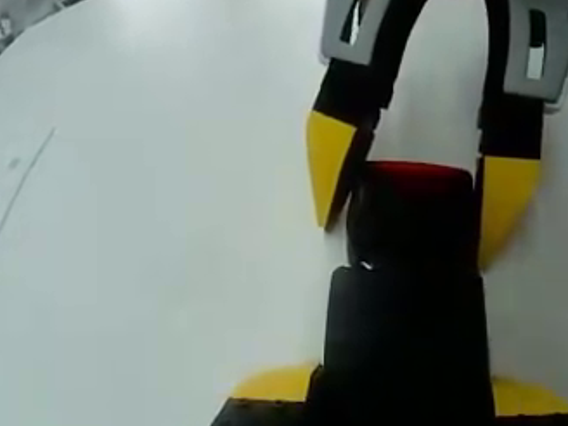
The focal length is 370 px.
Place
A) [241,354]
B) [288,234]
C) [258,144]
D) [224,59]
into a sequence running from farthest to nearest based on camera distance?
[224,59] > [258,144] > [288,234] > [241,354]

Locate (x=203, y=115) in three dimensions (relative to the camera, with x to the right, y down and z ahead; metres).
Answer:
(-0.055, -0.062, 0.233)

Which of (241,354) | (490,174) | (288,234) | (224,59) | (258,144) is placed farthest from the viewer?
(224,59)

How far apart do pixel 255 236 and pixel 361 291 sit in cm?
6.5

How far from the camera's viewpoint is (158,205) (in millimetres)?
195

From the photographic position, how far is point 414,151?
0.179 meters

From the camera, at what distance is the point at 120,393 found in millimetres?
138

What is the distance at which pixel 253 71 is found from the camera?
0.252 metres

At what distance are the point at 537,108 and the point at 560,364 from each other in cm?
10.1

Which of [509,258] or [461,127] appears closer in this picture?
[509,258]

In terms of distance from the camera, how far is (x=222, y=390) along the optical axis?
132 mm

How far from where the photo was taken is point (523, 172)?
11.0 centimetres

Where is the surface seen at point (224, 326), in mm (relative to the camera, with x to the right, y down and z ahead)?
(-27, 46, 147)

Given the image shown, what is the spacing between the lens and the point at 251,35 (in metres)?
0.292

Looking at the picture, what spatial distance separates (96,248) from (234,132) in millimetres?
106

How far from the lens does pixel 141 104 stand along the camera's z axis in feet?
0.854

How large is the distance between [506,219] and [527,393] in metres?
0.069

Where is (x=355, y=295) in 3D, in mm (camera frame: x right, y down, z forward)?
(23, 28, 119)

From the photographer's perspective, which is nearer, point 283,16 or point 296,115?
point 296,115

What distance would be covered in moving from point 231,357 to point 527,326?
0.390 ft

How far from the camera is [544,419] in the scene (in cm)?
6.2

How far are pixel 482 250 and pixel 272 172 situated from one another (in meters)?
0.110

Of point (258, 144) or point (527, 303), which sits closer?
point (527, 303)
